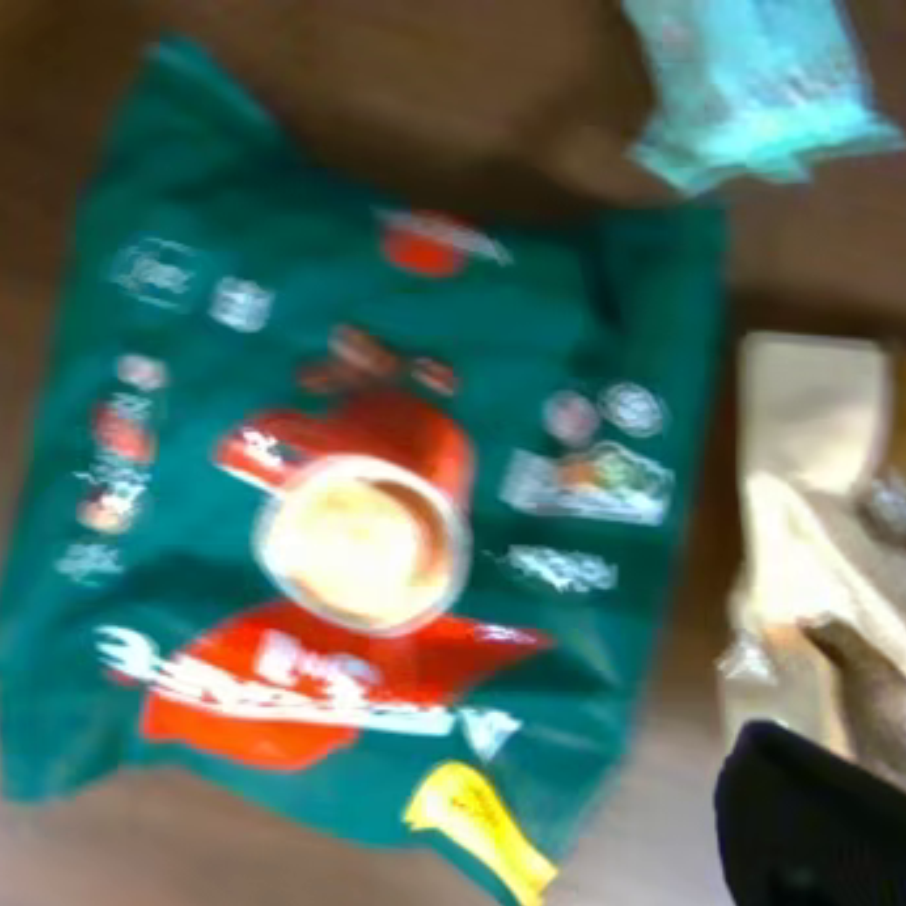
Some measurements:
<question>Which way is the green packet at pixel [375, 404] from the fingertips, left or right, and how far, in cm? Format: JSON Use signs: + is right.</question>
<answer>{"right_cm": 1.3}</answer>
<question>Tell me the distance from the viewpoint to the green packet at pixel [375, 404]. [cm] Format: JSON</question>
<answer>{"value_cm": 23.8}</answer>
